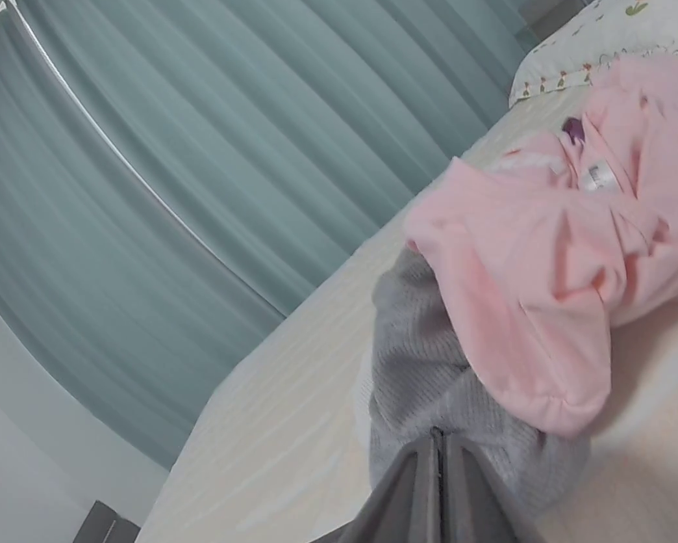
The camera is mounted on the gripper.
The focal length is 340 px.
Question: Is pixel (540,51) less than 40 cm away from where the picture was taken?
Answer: no

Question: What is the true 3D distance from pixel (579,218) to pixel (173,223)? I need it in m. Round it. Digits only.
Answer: 1.62

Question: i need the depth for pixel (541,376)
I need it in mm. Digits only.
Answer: 115

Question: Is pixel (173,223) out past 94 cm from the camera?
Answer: yes

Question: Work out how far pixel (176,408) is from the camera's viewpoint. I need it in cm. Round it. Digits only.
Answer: 190

